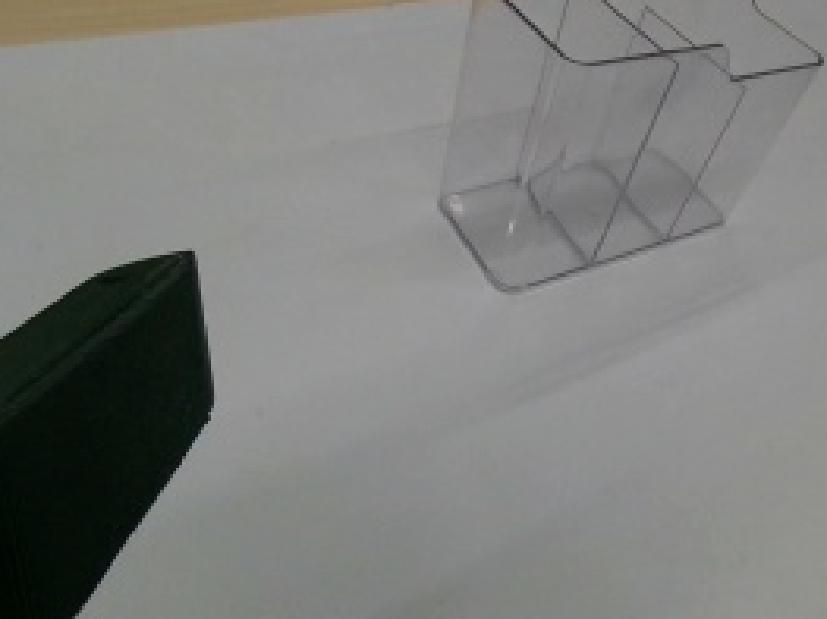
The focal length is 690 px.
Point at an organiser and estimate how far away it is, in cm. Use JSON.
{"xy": [633, 73], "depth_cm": 20.4}
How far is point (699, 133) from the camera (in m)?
0.25
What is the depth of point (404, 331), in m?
0.24
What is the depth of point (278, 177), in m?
0.29
